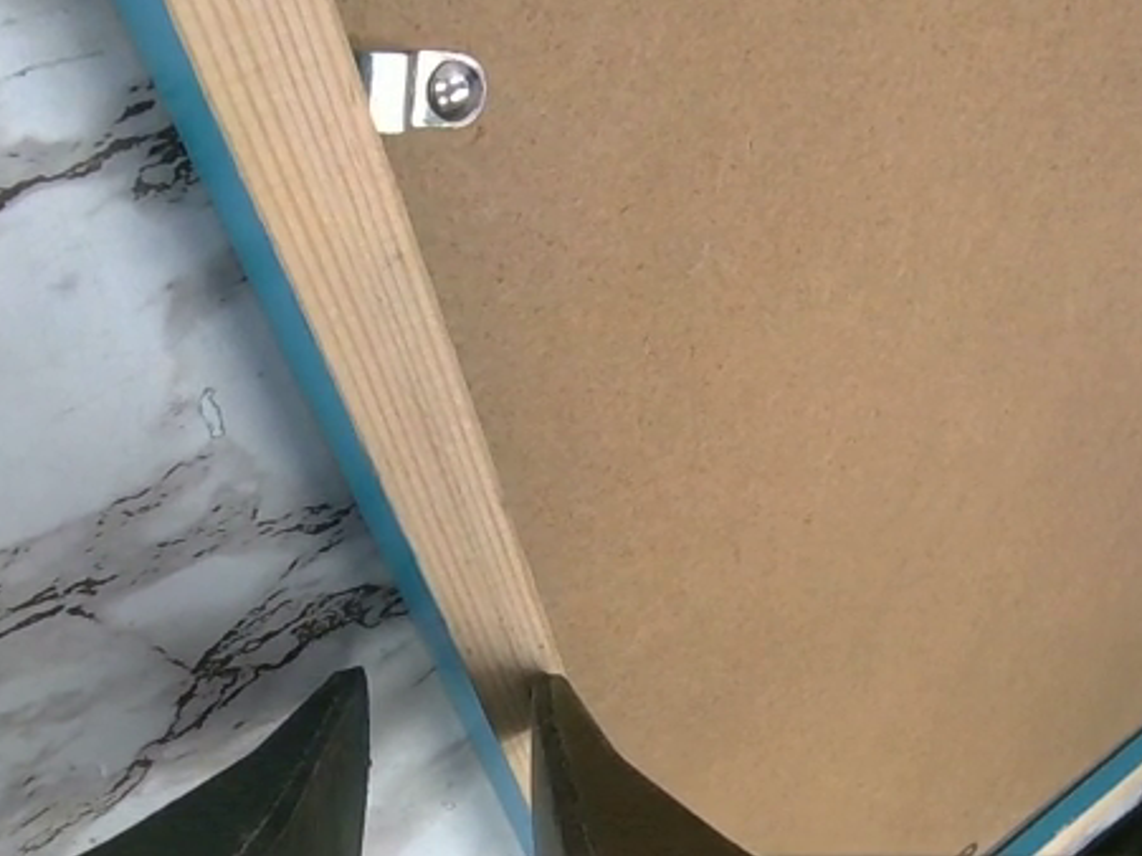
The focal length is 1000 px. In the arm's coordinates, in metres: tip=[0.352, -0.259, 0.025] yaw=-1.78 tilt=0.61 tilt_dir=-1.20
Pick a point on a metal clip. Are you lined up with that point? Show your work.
Metal clip: pixel (421, 89)
Going straight down, the gripper lands at: (434, 683)
Offset right in the image: about 0.002 m
Offset up in the image: about 0.082 m
Image right, in the arm's axes = (cos(yaw), sin(yaw)) = (cos(-1.78), sin(-1.78)) = (-0.208, -0.978)
Image up, in the arm's axes = (-sin(yaw), cos(yaw)) = (0.978, -0.208)
Move = offset right * image right + offset up * image up = 0.002 * (-0.208, -0.978) + 0.082 * (0.978, -0.208) = (0.080, -0.019) m
Target = tip + move = (0.352, -0.259) + (0.080, -0.019) = (0.432, -0.278) m
Distance to move = sqrt(0.080^2 + (-0.019)^2) = 0.082 m
Lined up (within 0.02 m)? 0.082 >= 0.02, so no
